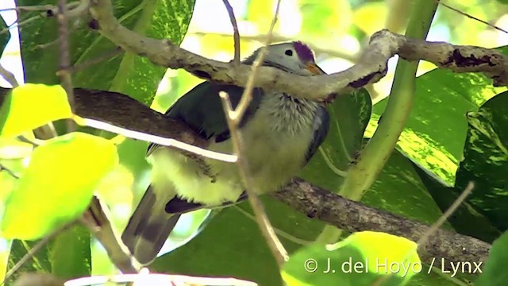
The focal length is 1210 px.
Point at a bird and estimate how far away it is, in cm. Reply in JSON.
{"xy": [263, 148], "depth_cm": 96.2}
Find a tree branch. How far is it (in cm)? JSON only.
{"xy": [380, 222], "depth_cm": 85.1}
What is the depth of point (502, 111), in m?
0.888
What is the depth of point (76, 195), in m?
0.597
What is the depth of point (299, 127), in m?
0.978
